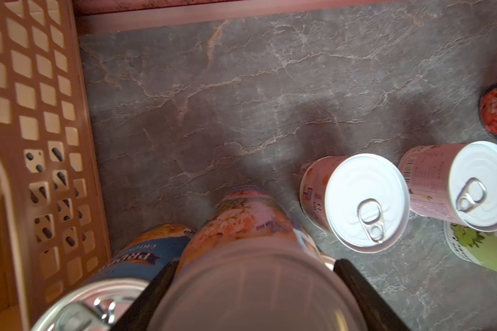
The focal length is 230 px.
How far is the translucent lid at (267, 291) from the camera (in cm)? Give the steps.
True size ≈ 5.2 cm
Endpoints: (168, 291), (349, 291)
Size in pixels = 349 - 168 = 181 px
Distance = focal length · true size / size in pixels = 230 · 5.2 / 181 = 6.6 cm
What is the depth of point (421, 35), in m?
0.28
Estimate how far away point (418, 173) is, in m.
0.23
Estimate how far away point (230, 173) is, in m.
0.23
